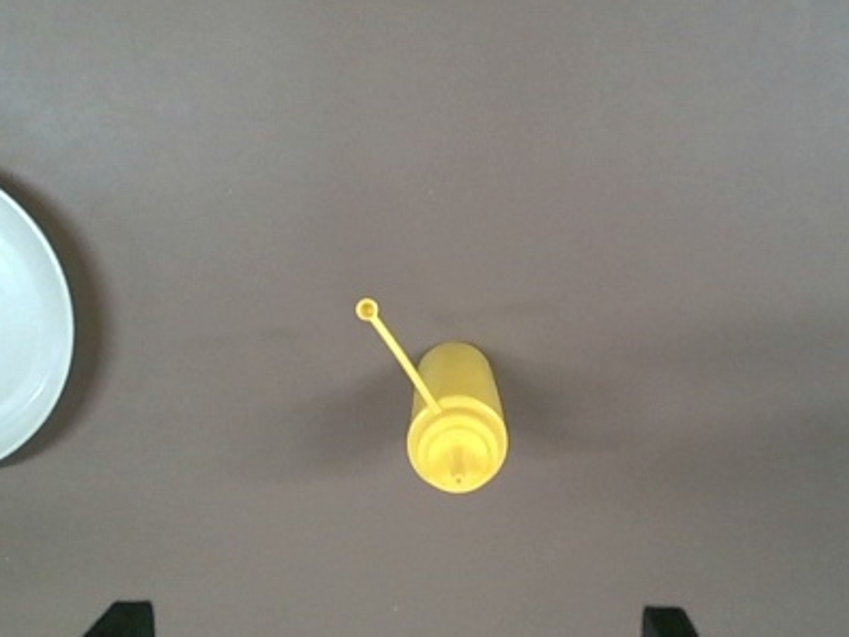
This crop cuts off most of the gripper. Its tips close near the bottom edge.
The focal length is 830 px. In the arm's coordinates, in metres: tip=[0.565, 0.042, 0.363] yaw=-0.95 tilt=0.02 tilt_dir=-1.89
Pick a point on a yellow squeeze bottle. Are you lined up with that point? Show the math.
Yellow squeeze bottle: at (457, 436)
Where the gripper would land: (426, 383)
Gap right in the image ≈ 0.014 m
Gap up in the image ≈ -0.021 m
Image right, in the arm's axes = (cos(yaw), sin(yaw)) = (cos(-0.95), sin(-0.95)) = (0.582, -0.813)
Image up, in the arm's axes = (-sin(yaw), cos(yaw)) = (0.813, 0.582)
Move = gap right × image right + gap up × image up = 0.014 × (0.582, -0.813) + (-0.021) × (0.813, 0.582) = (-0.009, -0.024) m
Target = tip + move = (0.565, 0.042) + (-0.009, -0.024) = (0.556, 0.018) m
Distance to move = √((-0.009)² + (-0.024)²) = 0.026 m
Lined up (within 0.02 m)? 0.026 ≥ 0.02, so no
